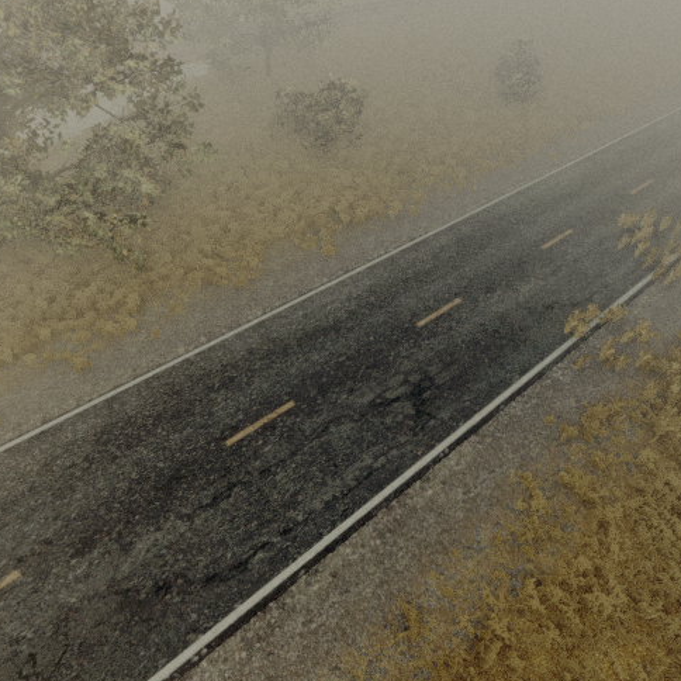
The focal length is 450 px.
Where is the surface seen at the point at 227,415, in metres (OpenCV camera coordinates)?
(-3.28, 2.14, 13.14)

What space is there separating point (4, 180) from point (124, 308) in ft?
16.7

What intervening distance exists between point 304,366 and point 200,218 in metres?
9.95

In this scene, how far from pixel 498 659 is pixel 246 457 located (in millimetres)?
7321

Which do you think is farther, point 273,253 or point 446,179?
point 446,179

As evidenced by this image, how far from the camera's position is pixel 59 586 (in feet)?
33.6

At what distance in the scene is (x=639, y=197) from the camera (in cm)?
2165

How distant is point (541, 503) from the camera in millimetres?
11788

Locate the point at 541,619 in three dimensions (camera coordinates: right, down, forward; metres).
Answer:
(4.52, 6.27, 10.51)

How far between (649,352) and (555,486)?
590 cm

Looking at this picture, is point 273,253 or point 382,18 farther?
point 382,18

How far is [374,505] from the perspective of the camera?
11734 millimetres

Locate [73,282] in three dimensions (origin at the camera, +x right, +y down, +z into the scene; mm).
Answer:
(-10275, -2283, 17246)

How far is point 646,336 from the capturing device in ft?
50.8

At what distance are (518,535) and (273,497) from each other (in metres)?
6.17

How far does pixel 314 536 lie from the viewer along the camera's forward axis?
1118cm

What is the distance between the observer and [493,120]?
27.6m

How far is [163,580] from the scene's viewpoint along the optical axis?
410 inches

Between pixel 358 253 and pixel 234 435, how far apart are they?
9.35m

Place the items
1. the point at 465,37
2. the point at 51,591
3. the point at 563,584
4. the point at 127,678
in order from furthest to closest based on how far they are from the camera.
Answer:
the point at 465,37
the point at 563,584
the point at 51,591
the point at 127,678

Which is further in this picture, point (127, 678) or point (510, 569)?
point (510, 569)

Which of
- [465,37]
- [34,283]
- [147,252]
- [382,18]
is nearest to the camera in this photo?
[34,283]
